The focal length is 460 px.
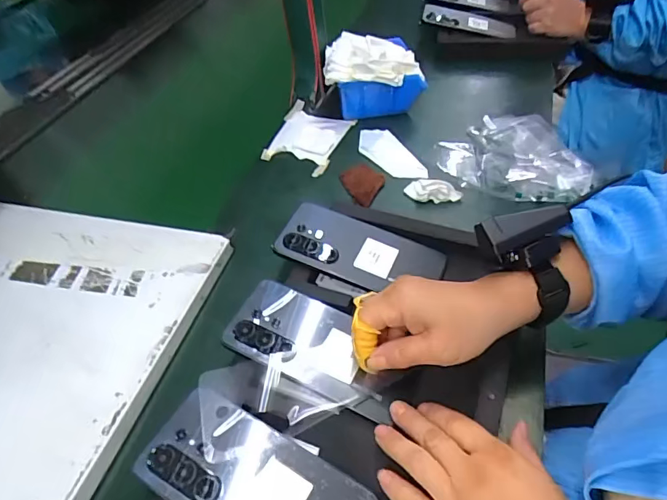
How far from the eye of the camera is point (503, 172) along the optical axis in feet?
1.951

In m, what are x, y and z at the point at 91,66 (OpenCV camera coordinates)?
(-0.437, -0.333, 0.861)

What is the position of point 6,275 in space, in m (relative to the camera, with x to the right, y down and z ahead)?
(-0.358, 0.028, 0.527)

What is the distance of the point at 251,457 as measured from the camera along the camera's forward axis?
0.346 meters

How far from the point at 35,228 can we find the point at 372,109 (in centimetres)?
47.2

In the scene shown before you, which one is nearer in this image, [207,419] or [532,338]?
[207,419]

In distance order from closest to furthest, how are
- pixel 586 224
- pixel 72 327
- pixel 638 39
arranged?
pixel 586 224 → pixel 72 327 → pixel 638 39

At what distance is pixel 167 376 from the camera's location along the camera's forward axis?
43.0cm

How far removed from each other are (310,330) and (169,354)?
0.443ft

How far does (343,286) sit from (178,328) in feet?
0.539

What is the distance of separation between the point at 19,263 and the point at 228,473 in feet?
1.211

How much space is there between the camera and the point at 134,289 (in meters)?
0.490

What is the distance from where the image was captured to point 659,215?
0.344 meters

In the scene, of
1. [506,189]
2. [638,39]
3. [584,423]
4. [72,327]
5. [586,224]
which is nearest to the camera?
[586,224]

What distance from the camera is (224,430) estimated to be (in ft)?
1.175

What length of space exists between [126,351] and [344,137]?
1.326 feet

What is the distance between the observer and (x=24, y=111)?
0.788 m

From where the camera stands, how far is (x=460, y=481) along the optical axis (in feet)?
0.955

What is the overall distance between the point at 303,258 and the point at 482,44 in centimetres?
58.8

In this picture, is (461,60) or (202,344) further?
(461,60)

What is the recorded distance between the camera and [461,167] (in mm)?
607

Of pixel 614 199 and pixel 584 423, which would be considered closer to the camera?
pixel 614 199

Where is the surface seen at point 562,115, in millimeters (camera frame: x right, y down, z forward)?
(489, -288, 959)
